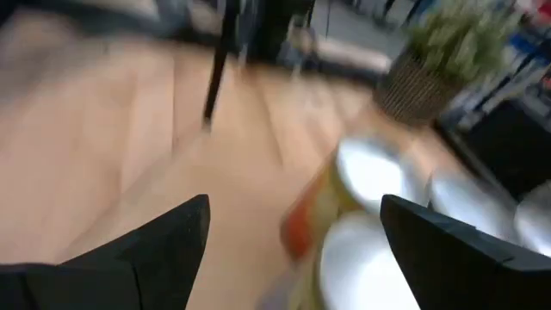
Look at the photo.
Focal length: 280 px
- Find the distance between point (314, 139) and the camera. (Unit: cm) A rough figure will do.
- 42 cm.
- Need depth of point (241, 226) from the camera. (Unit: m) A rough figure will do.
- 0.23 m.
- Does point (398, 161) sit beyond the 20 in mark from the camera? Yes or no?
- No.
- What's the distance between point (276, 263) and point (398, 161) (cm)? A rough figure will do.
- 12 cm.
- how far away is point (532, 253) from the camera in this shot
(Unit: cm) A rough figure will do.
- 6 cm.
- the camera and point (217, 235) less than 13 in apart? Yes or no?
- Yes.
